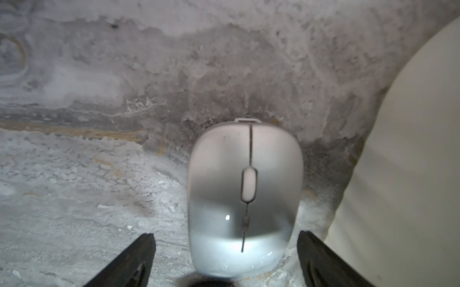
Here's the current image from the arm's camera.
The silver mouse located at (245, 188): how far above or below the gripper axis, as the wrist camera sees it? Around 4.1 centimeters up, I think.
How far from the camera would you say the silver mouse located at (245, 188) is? Somewhere near 7.1 centimeters.
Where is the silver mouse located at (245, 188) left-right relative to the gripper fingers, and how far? Best guess: 0.9 centimeters to the right.
